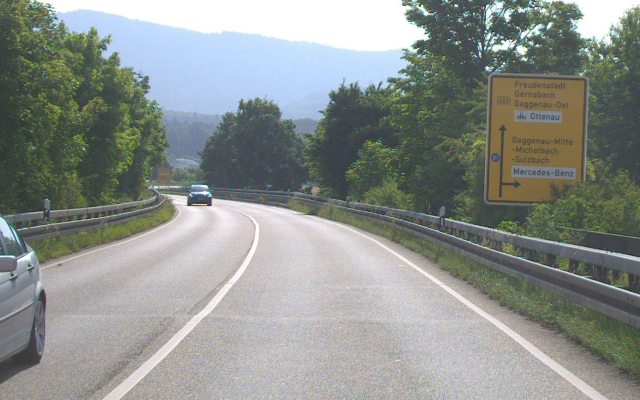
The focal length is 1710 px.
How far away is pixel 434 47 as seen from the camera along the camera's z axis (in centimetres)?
5996

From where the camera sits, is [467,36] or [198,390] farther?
[467,36]

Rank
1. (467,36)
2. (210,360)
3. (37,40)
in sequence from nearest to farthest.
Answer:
1. (210,360)
2. (37,40)
3. (467,36)

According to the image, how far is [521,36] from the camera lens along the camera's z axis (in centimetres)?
5638

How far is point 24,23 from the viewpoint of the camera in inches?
1462

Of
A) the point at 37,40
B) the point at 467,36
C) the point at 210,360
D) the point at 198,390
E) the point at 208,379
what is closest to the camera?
the point at 198,390

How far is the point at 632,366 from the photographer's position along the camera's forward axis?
14.3 m

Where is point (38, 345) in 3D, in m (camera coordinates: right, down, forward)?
(-2.36, 1.21, 14.42)

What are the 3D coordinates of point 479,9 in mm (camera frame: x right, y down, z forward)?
(5226, -6208, 56028)

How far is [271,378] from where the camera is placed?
556 inches

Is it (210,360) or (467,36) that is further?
(467,36)

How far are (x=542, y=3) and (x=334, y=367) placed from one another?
44583mm

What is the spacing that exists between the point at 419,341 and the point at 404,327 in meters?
1.79

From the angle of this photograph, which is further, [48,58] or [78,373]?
[48,58]

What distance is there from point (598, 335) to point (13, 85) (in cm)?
2312

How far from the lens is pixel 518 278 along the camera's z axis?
82.9ft

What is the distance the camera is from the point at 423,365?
1533 centimetres

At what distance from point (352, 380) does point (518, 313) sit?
8389mm

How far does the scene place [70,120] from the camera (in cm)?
4187

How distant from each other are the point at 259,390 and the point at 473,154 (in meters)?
32.1

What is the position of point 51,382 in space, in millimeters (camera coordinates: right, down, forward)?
(-2151, 1449, 13768)

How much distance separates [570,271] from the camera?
20389 millimetres

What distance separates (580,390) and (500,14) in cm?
4515
